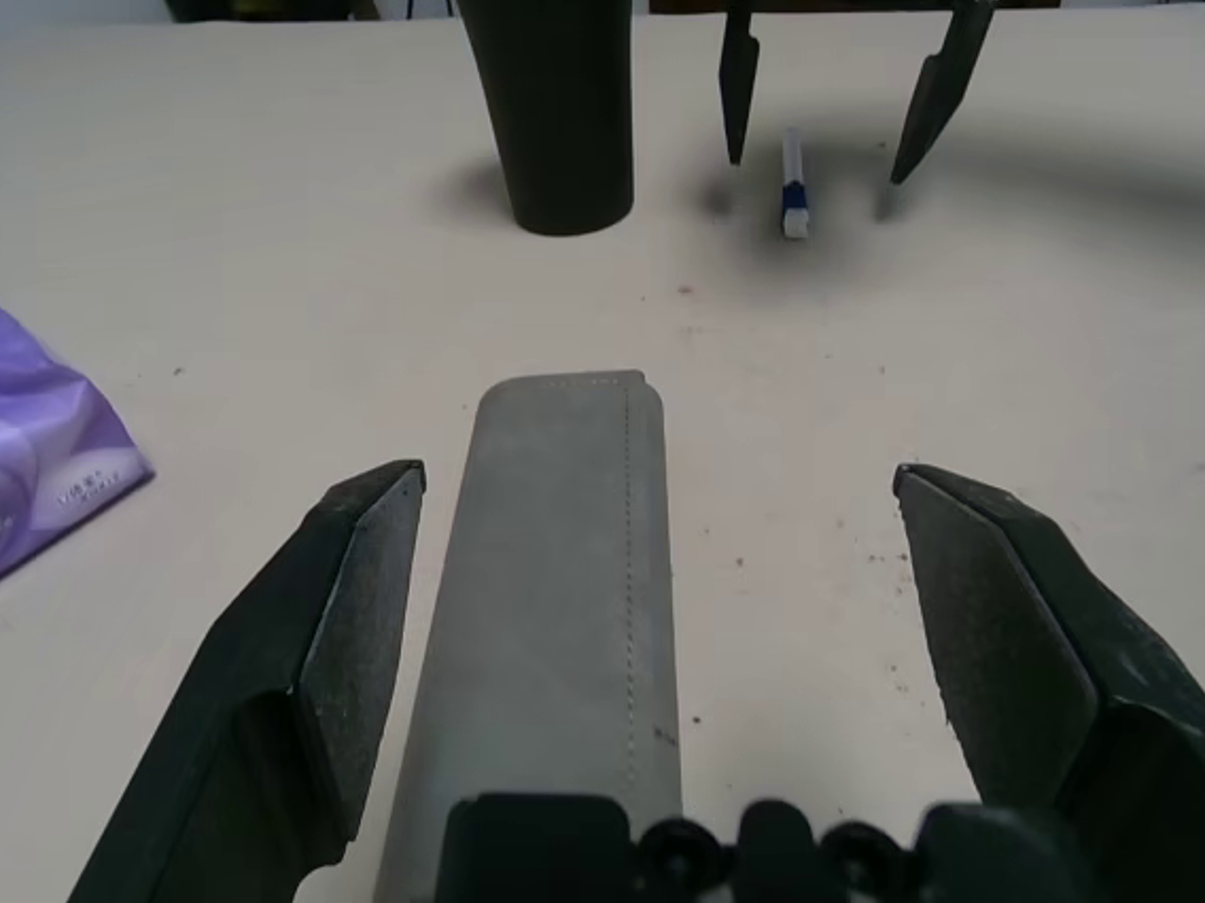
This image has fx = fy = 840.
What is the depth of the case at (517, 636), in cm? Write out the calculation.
Physical size ≈ 5.6 cm
Opposite edges: (429, 636), (673, 636)
Size in pixels = 673 - 429 = 244 px
Depth = focal length * physical size / size in pixels = 840 * 5.6 / 244 = 19.3 cm
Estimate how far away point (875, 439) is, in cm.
25.9
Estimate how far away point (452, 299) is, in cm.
35.9
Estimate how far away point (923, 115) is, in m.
0.316
